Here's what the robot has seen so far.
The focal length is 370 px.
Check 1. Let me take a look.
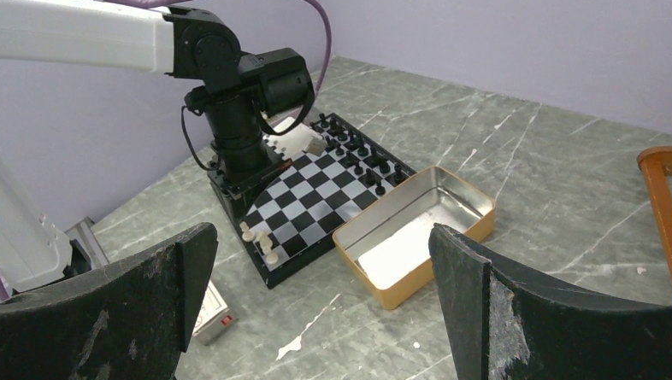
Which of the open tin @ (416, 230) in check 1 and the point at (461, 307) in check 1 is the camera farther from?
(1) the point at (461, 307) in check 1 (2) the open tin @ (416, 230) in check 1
2
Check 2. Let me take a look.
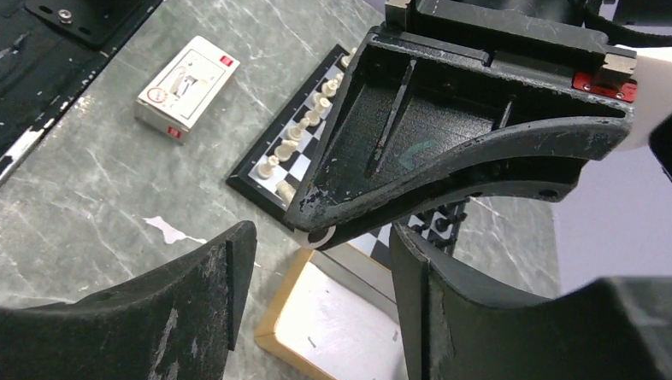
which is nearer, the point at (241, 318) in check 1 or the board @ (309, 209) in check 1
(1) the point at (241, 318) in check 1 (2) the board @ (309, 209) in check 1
1
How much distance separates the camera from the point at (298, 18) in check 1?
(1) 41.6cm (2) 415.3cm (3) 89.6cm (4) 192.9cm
3
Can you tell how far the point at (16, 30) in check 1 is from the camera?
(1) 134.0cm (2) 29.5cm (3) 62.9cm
2
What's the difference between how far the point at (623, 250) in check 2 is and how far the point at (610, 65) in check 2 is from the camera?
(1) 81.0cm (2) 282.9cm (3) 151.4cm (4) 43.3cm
4
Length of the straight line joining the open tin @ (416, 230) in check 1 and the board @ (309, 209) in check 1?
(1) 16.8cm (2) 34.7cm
1
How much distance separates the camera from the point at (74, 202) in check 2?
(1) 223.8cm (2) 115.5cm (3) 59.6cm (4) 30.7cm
4
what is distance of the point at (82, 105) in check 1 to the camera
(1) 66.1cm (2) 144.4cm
1
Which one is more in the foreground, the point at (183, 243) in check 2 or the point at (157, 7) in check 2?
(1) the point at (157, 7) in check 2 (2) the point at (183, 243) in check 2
2
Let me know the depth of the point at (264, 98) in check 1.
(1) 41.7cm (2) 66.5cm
1
